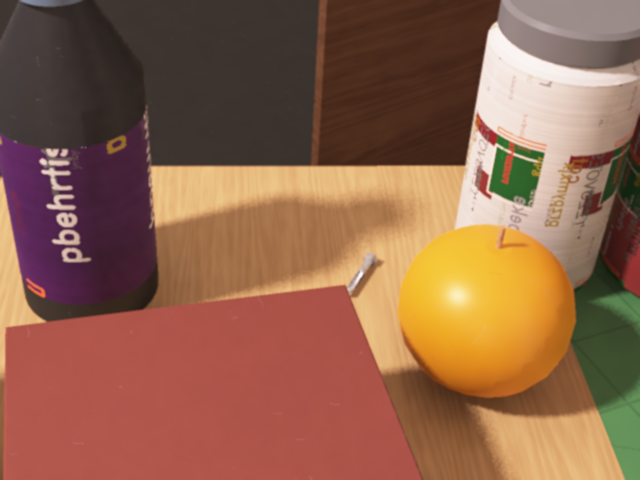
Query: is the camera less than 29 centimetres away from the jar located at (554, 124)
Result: No.
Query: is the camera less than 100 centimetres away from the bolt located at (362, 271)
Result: Yes.
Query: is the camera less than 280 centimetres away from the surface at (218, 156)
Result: Yes.
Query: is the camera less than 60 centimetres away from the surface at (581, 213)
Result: Yes.
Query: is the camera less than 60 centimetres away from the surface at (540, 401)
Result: Yes.
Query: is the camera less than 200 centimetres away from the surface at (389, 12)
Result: Yes.
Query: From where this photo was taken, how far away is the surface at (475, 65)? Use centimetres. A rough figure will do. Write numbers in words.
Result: One hundred thirty-two centimetres.
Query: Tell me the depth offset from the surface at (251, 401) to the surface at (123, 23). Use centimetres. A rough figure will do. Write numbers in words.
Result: Two hundred eight centimetres.
